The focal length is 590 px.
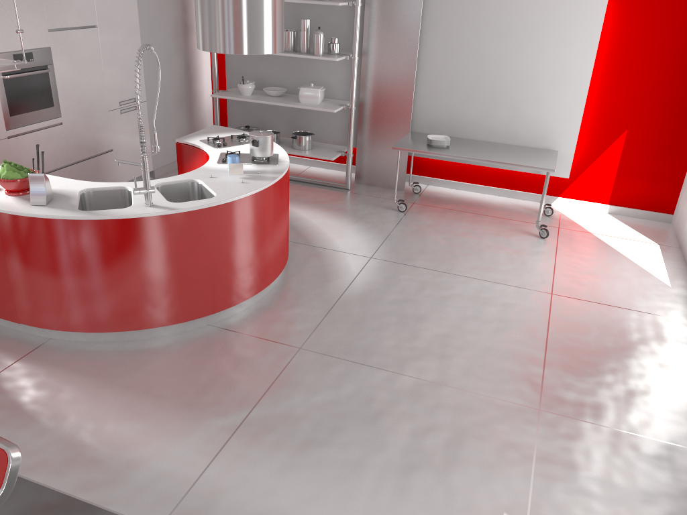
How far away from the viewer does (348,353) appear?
3.83 meters

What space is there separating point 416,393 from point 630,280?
253cm

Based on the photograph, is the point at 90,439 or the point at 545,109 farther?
the point at 545,109

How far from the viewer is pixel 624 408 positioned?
3467 millimetres

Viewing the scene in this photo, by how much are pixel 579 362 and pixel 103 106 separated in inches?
190

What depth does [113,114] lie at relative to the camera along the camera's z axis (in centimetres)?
593

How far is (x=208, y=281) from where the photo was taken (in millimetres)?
3878

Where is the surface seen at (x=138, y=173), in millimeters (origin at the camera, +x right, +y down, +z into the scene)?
(-2232, -917, 6479)

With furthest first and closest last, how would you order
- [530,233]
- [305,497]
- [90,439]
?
[530,233] → [90,439] → [305,497]

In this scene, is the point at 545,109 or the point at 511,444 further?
the point at 545,109

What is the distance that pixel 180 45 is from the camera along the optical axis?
6.74m

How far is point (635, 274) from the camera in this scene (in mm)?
5081

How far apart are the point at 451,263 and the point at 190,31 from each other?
13.7ft

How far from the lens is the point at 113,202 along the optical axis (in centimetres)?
391

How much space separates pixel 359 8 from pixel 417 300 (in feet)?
10.3

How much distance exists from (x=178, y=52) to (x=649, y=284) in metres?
5.40

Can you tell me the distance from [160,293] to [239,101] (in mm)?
3973

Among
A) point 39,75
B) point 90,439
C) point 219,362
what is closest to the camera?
point 90,439

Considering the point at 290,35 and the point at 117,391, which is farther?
the point at 290,35

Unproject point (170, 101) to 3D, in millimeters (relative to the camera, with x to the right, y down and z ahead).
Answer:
(-1967, -1776, 6773)

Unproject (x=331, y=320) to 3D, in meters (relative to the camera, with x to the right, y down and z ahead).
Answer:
(-0.08, 0.44, 4.18)

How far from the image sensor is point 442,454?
10.0 feet

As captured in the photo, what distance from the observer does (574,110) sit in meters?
5.87
